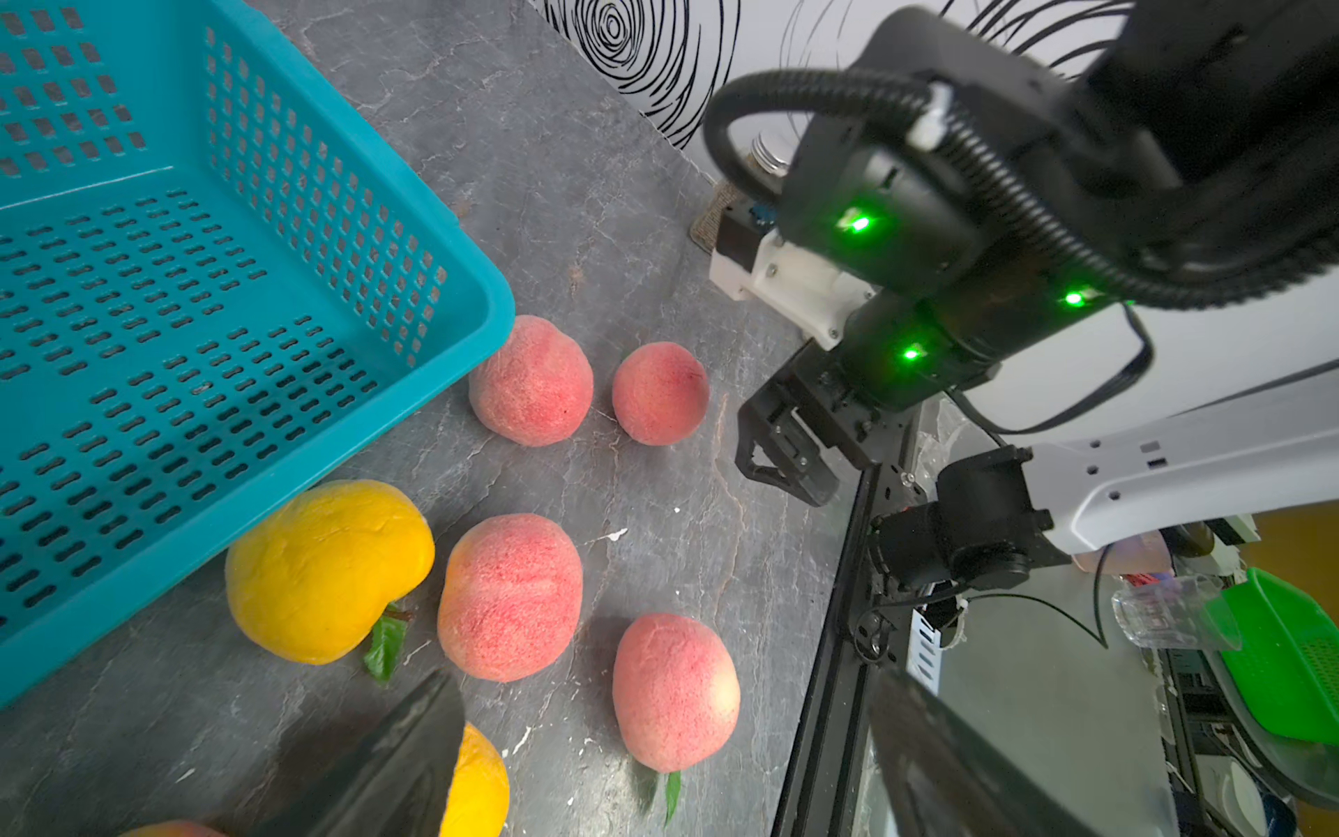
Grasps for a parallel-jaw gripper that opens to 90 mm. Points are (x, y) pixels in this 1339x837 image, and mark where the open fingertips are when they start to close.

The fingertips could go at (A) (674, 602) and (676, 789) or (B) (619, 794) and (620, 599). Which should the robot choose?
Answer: A

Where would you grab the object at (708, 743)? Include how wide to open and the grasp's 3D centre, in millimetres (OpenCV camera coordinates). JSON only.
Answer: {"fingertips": [[670, 600], [672, 789]], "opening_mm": 90, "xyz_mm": [4, 144, 271]}

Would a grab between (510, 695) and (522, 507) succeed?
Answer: Yes

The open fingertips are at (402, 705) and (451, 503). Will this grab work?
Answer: No

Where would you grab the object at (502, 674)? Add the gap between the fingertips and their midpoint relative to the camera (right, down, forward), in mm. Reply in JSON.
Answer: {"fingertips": [[468, 516], [554, 675]], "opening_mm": 90, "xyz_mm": [-82, 85, 247]}

